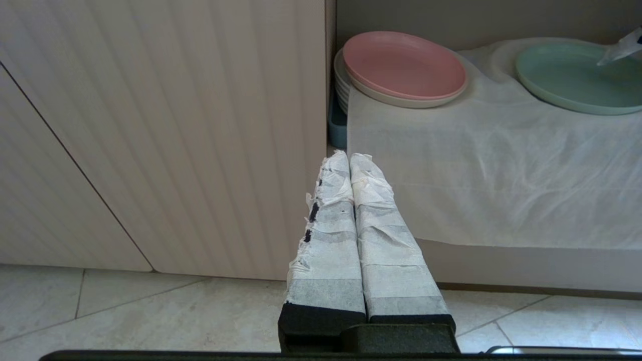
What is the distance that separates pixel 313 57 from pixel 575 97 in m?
0.412

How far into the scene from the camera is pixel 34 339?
72.9 centimetres

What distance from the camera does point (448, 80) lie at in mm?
513

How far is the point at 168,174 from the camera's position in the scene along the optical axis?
515 millimetres

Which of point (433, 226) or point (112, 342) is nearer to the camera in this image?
point (433, 226)

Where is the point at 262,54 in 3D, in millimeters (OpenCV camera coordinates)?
(-66, -145, 363)

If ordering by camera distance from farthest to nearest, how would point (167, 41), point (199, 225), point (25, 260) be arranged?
point (25, 260), point (199, 225), point (167, 41)

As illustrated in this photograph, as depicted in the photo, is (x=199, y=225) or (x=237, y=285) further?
(x=237, y=285)

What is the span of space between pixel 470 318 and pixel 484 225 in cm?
29.7

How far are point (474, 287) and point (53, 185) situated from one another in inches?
34.88

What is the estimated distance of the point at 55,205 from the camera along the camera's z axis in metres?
0.604

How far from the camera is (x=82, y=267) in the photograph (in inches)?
30.94

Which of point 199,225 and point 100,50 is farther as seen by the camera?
point 199,225

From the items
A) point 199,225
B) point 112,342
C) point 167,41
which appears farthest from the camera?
point 112,342

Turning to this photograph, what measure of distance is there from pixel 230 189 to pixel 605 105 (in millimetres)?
575

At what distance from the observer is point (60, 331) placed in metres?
0.738

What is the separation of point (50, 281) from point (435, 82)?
39.88 inches

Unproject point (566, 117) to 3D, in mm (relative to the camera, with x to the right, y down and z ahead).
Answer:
(351, -96, 464)

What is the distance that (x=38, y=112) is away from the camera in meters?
0.445

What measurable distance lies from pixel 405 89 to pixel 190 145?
33.0 centimetres

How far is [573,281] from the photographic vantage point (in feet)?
2.340

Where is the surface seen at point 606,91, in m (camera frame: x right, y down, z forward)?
(0.439, -0.144, 0.500)

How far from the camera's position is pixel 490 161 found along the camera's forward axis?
18.75 inches
